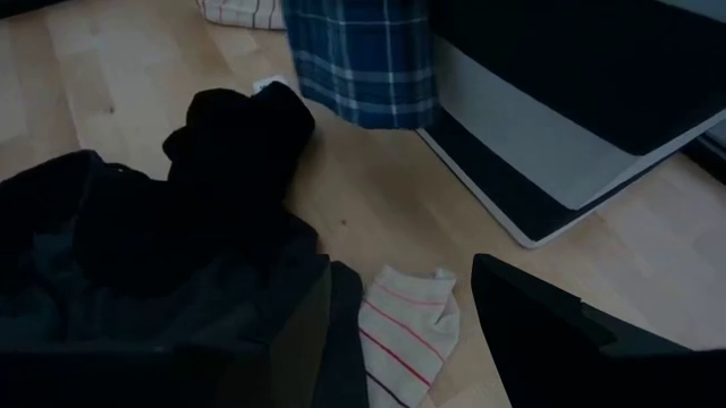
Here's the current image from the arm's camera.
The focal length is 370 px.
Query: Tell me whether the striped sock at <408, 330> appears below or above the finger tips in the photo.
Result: Below
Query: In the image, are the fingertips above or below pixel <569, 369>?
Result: Above
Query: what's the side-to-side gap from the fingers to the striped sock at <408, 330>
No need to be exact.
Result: 0.02 metres to the right
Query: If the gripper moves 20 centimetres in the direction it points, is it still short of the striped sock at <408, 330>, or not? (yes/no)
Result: No
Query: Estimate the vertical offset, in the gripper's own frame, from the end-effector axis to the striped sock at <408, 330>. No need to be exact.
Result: 0.13 metres down
